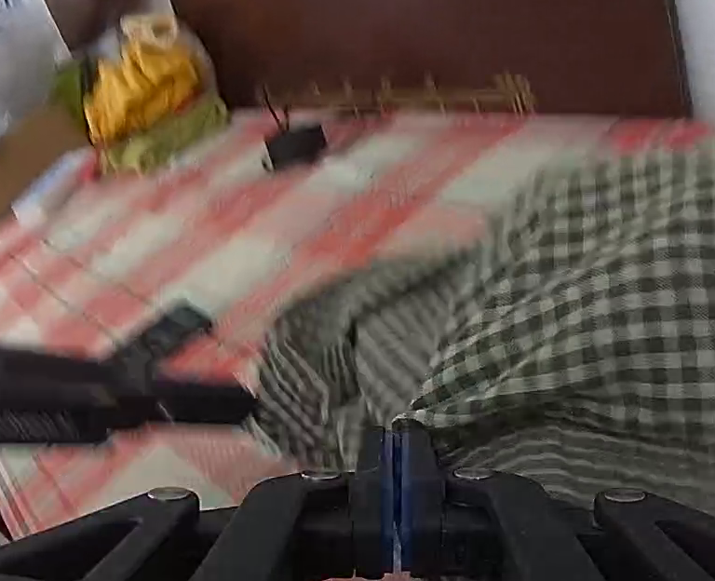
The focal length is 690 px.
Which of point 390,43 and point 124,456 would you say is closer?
point 124,456

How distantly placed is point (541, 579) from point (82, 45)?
1.334 metres

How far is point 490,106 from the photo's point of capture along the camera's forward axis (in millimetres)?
723

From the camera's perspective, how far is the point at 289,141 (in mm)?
809

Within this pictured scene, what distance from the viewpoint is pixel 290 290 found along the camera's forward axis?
0.566 metres

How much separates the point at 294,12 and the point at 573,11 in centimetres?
41.3

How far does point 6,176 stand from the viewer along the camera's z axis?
1.224 metres

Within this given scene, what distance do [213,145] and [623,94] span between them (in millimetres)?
607

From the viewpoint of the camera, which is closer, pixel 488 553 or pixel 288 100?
pixel 488 553

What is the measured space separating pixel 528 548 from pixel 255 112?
104.3 centimetres

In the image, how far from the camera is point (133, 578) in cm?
7.1

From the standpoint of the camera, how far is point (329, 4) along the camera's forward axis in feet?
2.664

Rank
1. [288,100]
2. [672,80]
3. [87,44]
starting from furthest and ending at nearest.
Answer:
[87,44]
[288,100]
[672,80]

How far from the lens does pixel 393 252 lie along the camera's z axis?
1.818 feet

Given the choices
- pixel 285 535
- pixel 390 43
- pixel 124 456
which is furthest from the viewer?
pixel 390 43

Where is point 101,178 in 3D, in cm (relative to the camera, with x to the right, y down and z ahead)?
(-42.3, -18.1, 109.4)

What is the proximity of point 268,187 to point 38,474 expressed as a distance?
1.370 ft

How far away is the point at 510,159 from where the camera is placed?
609mm

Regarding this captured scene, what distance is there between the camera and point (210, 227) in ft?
2.420

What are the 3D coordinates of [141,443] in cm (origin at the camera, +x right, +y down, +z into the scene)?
(-14.6, 10.3, 45.3)

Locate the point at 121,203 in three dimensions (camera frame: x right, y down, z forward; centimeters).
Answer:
(-33.2, -12.0, 94.6)

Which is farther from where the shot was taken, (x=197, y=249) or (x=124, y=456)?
(x=197, y=249)
